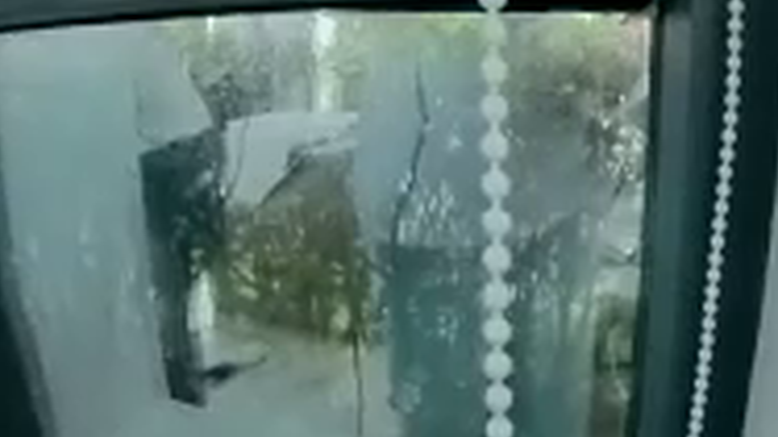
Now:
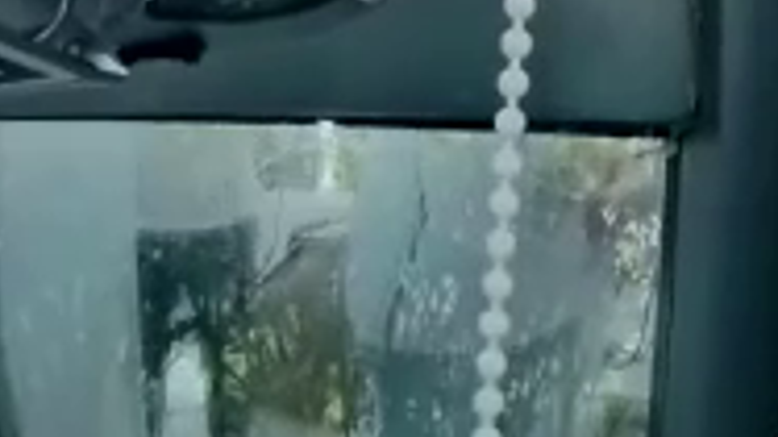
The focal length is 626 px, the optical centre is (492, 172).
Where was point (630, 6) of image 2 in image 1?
out of view
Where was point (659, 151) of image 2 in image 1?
[643, 31]
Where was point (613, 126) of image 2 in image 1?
[595, 0]
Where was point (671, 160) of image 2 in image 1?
[655, 30]
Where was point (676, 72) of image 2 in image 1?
out of view
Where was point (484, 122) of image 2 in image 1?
out of view
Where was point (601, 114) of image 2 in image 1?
out of view
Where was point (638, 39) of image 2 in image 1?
out of view
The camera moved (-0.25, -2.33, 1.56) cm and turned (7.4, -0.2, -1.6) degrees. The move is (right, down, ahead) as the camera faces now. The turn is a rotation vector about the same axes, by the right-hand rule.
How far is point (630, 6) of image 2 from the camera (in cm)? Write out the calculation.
In image 1: out of view, so can't triangulate
Estimated depth ≈ 25.6 cm
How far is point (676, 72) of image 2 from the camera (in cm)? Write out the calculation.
In image 1: out of view, so can't triangulate
Estimated depth ≈ 25.3 cm
